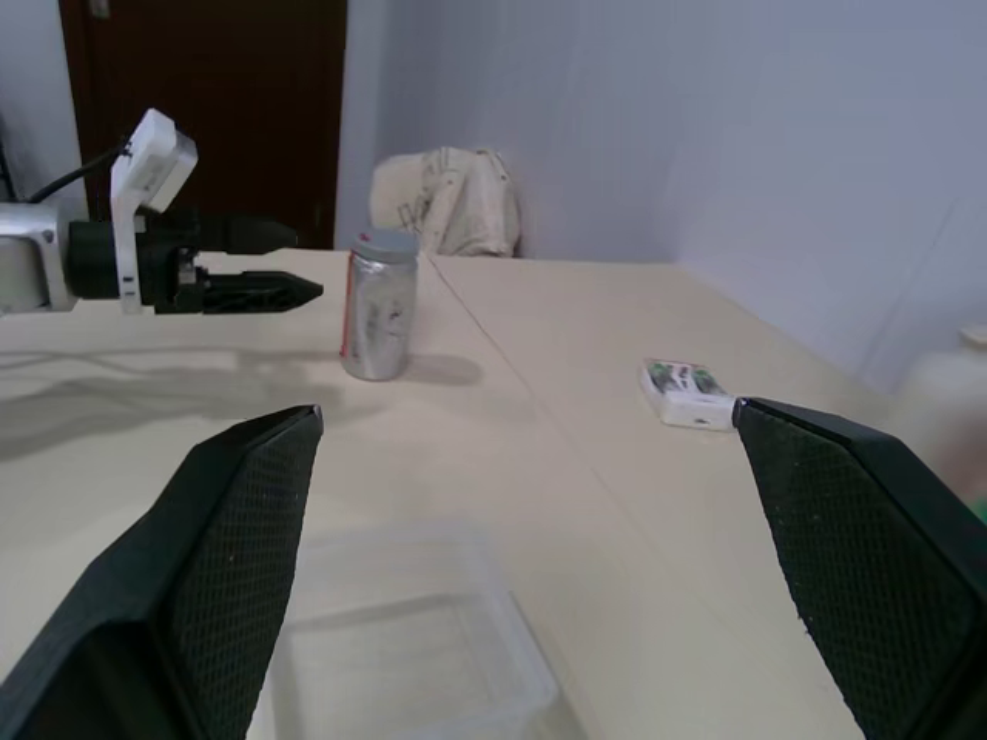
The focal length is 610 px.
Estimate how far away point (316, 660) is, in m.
0.27
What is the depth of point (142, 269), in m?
0.35
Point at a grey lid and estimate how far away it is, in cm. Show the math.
Position in the image: (395, 247)
Edges: (352, 246), (417, 246)
Size in the image = 417 - 352 = 65 px
True size ~ 4.7 cm
Depth = focal length * true size / size in the image = 610 * 4.7 / 65 = 44.1 cm
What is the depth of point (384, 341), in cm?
46.6
